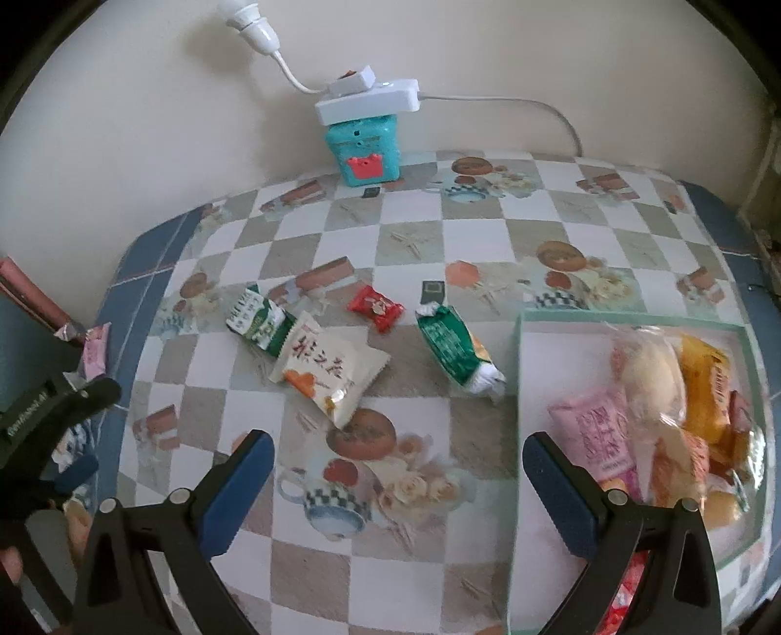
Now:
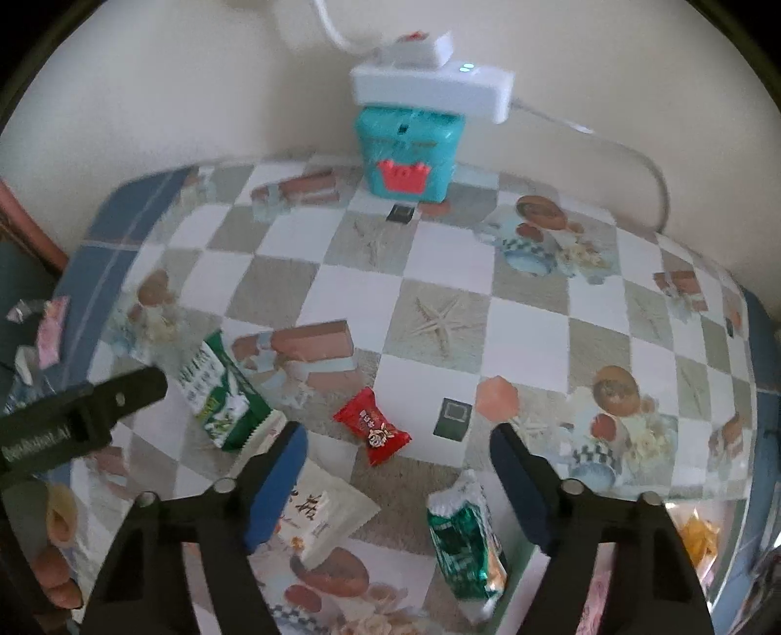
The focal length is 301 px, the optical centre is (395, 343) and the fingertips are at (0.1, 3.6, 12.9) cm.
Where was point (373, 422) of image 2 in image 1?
[374, 298]
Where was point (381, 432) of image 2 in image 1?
[381, 303]
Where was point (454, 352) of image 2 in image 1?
[424, 254]
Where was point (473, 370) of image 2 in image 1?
[439, 260]
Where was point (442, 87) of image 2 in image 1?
[373, 100]
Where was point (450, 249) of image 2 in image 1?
[409, 202]
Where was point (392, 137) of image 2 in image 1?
[351, 139]
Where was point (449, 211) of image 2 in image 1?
[404, 183]
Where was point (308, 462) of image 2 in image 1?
[331, 337]
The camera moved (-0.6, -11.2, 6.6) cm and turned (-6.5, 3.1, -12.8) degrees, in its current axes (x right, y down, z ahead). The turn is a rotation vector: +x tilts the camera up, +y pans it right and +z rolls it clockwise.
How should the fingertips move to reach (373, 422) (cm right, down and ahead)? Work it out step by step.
In image 1: (374, 298)
Lens distortion: small
Corrected for the turn = (374, 298) rotated by (6.5, -3.1, 12.8) degrees = (372, 257)
Parallax in y = 257 − 422 = -165 px
Pixels from centre = 257 − 343 = -86 px
Depth = (focal length × move down − pixels from centre × move ahead) ÷ parallax = (301 × (-11.2) − (-86) × 6.6) ÷ (-165) = (-3371.2 − (-567.6)) ÷ (-165) = -2803.6 ÷ (-165) = 17.0 cm
Right of the camera = (x − centre x) × depth ÷ focal length = (373 − 395) × 17.0 ÷ 301 = -1.2 cm
Down from the camera = (y − centre y) × depth ÷ focal length = (422 − 343) × 17.0 ÷ 301 = 4.5 cm
Offset = (right, down, depth) − fingertips = (-1.2, 4.5, 17.0) − (0.1, 3.6, 12.9) = (-1.3, 0.9, 4.1) cm
Would closing now pinch that exact spot? no
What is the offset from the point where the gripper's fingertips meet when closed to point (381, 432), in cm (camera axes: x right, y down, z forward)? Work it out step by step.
In image 1: (381, 303)
Lens distortion: small
Corrected for the turn = (381, 303) rotated by (6.5, -3.1, 12.8) degrees = (378, 264)
Parallax in y = 264 − 432 = -168 px
Pixels from centre = 264 − 343 = -79 px
Depth = (focal length × move down − pixels from centre × move ahead) ÷ parallax = (301 × (-11.2) − (-79) × 6.6) ÷ (-168) = (-3371.2 − (-521.4)) ÷ (-168) = -2849.8 ÷ (-168) = 17.0 cm
Right of the camera ≈ -0.8 cm
Down from the camera ≈ 5.2 cm
Offset = (right, down, depth) − fingertips = (-0.8, 5.2, 17.0) − (0.1, 3.6, 12.9) = (-0.9, 1.6, 4.1) cm
Would closing now pinch that exact spot? no
